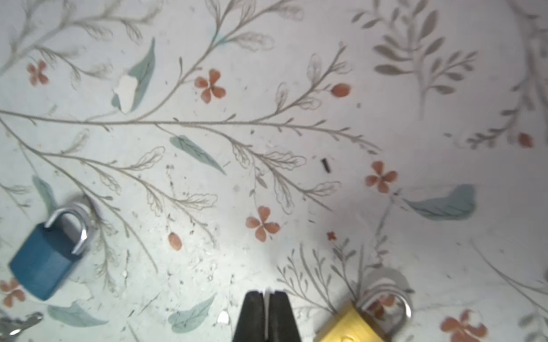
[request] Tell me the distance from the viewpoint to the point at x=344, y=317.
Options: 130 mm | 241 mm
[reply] 130 mm
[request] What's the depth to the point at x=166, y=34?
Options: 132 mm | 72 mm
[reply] 132 mm
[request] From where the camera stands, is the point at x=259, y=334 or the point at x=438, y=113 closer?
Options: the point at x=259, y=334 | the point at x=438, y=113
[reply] the point at x=259, y=334
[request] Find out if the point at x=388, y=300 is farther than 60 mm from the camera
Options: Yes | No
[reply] Yes
